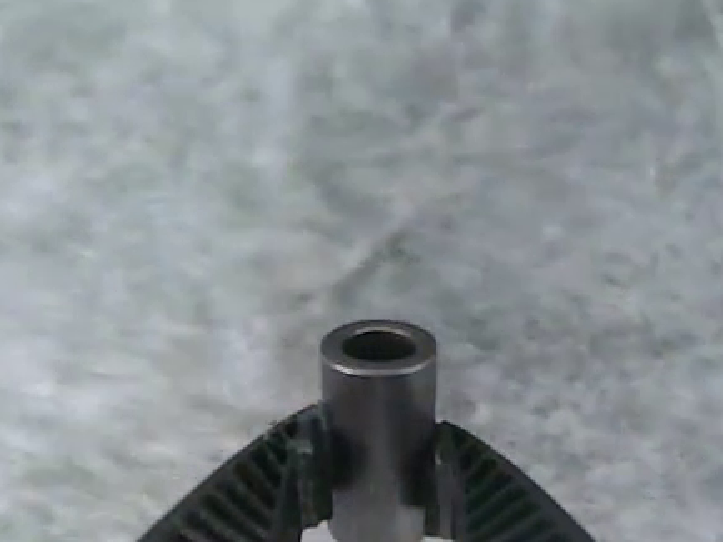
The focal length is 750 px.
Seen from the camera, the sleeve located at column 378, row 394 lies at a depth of 0.112 meters.
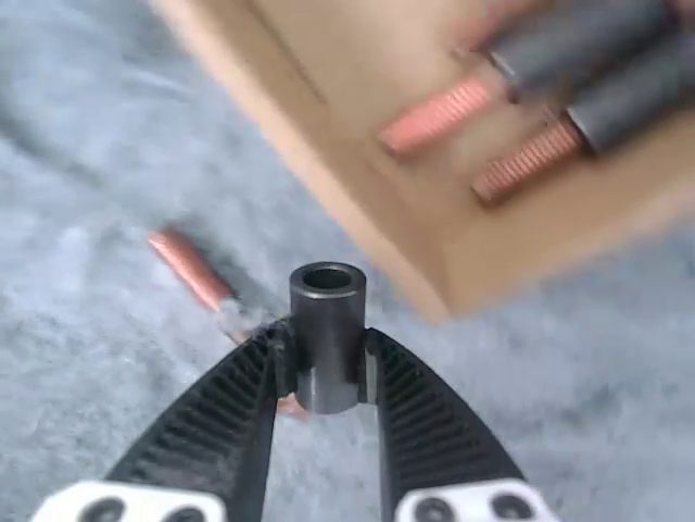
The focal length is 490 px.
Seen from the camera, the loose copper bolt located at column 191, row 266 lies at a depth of 0.144 meters.
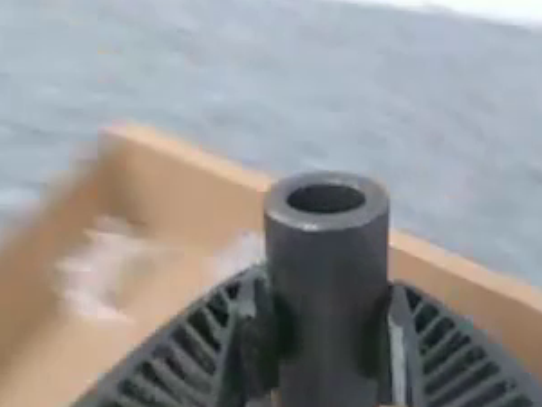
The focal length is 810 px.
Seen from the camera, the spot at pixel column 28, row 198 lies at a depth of 0.295 meters.
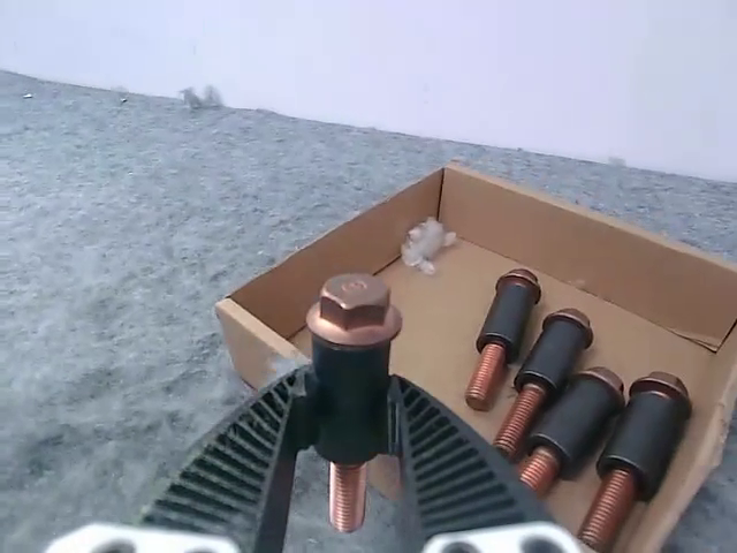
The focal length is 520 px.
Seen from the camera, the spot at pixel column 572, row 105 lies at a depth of 0.384 meters.
